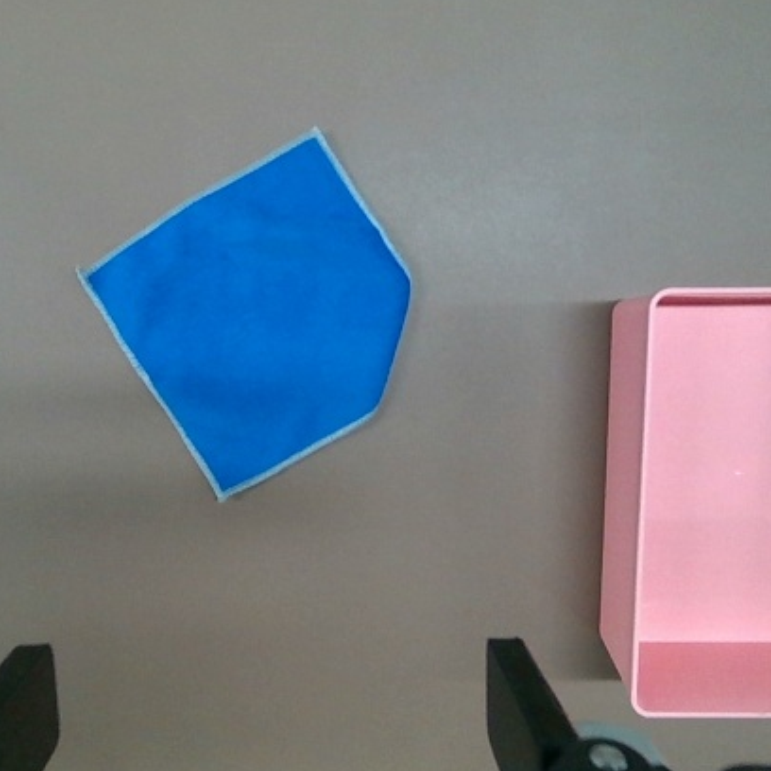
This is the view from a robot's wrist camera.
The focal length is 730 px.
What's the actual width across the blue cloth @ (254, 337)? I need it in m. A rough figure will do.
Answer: About 0.24 m across.
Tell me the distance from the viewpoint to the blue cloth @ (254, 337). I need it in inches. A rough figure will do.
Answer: Its depth is about 25 in.
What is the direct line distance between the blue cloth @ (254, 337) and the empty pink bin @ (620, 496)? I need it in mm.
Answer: About 327 mm.
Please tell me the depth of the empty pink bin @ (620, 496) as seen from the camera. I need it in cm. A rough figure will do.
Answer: I'd say 58 cm.
